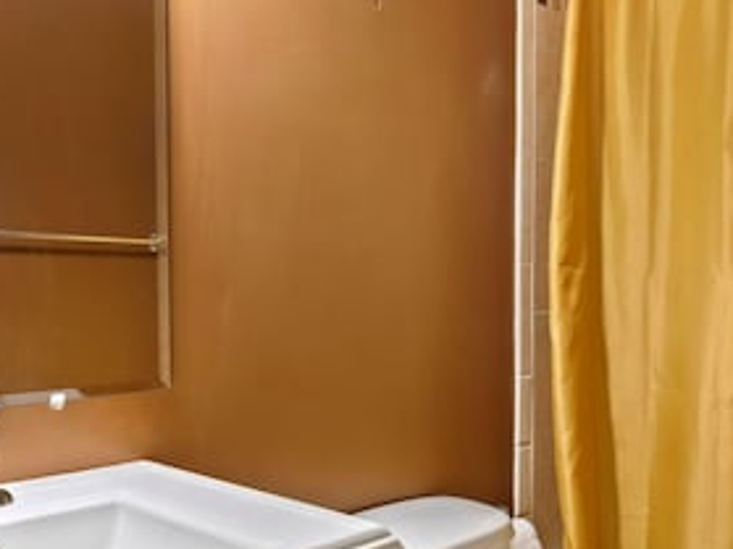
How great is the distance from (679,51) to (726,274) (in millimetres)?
401

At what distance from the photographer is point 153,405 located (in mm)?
1191

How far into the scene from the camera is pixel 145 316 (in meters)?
1.19

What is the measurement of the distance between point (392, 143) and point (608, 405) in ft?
2.10

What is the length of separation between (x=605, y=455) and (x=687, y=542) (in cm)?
21

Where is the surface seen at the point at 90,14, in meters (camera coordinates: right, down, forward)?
(-0.36, -0.34, 1.14)

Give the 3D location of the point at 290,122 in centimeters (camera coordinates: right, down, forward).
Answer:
(-11, -23, 134)

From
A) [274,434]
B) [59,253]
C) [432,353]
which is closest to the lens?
[59,253]

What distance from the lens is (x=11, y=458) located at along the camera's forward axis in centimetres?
106

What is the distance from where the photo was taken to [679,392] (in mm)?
1516

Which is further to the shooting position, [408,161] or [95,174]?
[408,161]

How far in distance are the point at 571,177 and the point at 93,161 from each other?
0.86 meters

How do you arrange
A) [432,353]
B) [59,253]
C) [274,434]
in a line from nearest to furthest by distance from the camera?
1. [59,253]
2. [274,434]
3. [432,353]

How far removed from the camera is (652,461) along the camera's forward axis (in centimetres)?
154

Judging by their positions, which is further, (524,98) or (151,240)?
(524,98)

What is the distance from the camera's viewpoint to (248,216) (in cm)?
129

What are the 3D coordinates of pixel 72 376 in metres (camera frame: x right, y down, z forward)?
(-0.37, 0.13, 1.12)

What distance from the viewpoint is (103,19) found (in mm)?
1150

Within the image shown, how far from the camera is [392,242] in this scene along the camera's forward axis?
1497 millimetres

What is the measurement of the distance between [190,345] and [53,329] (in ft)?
0.63

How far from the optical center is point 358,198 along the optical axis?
1438mm

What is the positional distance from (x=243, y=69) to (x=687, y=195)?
31.4 inches

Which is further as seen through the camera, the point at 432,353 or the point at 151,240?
the point at 432,353
